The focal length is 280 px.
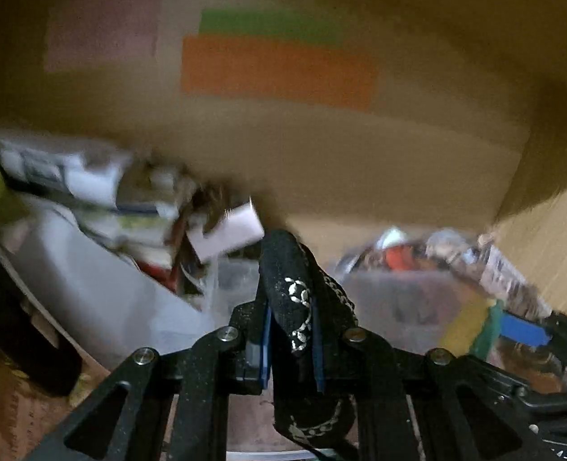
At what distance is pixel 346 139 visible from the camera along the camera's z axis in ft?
0.969

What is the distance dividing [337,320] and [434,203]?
13.83 inches

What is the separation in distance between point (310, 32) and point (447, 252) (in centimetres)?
41.5

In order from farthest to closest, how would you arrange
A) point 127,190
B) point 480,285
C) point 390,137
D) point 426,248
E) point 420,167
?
point 426,248
point 480,285
point 420,167
point 390,137
point 127,190

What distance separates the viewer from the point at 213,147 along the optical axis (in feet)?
0.926

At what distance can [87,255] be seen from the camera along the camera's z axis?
6.92 inches

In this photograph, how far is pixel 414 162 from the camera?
1.058ft

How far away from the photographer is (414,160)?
321 mm

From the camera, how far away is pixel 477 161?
0.330 meters

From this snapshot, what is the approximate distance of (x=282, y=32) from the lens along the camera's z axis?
0.215 m

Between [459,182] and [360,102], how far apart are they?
0.692ft

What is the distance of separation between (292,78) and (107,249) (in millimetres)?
233

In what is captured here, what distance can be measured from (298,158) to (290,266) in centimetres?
21.6

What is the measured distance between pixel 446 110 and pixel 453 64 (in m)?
0.062

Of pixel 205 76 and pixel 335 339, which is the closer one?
pixel 335 339

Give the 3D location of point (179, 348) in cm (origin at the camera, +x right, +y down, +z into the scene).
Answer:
(-9.9, 11.3, 23.2)

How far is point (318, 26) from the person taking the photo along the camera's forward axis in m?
0.214

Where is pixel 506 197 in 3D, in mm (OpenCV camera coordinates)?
(398, -52, 373)

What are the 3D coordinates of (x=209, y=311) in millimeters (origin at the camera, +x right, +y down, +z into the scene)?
(-54, 59, 189)

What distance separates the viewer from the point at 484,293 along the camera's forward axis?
341mm

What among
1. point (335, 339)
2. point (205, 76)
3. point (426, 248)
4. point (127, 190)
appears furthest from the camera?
point (426, 248)

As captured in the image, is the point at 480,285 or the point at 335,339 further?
the point at 480,285

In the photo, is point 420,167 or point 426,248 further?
point 426,248
